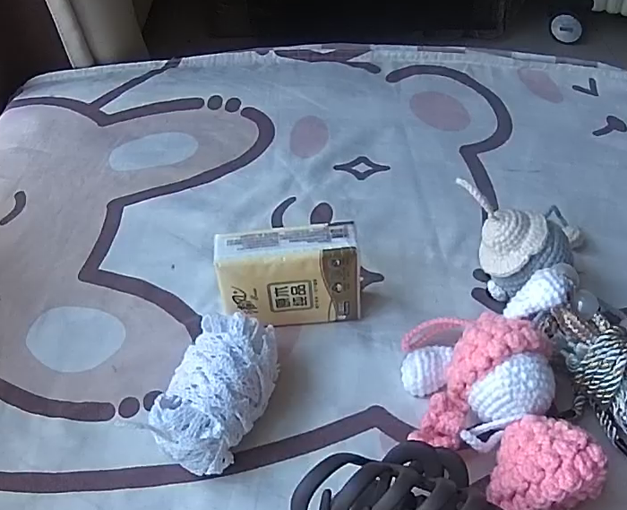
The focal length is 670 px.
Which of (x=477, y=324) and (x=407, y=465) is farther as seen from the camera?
(x=477, y=324)

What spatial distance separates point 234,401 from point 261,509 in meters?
0.054

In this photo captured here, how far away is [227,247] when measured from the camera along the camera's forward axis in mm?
343

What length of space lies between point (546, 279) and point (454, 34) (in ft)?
2.167

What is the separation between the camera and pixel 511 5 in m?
0.869

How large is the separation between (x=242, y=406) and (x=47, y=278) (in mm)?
181

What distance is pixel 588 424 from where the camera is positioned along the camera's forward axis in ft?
1.066

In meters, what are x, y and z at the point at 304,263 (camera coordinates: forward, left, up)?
(0.337, 0.005, -0.005)

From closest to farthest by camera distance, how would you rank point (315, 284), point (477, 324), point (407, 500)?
1. point (407, 500)
2. point (477, 324)
3. point (315, 284)

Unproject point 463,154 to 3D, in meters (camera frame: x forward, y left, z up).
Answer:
(0.471, -0.107, 0.074)

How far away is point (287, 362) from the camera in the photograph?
1.159 feet

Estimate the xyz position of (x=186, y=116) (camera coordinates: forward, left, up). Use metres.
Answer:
(0.508, 0.096, 0.110)

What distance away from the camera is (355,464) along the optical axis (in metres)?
0.312

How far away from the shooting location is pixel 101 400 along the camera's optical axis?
0.343 m

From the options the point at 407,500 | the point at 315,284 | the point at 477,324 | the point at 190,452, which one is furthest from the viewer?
the point at 315,284

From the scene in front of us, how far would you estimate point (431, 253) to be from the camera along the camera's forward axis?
1.330 feet

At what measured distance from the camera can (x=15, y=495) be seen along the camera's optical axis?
307 mm

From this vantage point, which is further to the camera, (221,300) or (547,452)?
(221,300)

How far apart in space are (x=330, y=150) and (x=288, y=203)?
0.063 meters

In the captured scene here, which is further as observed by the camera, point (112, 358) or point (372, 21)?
point (372, 21)

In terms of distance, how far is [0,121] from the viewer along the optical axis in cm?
54.8

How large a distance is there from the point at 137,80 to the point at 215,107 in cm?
8.3

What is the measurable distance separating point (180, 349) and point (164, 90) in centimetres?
25.4
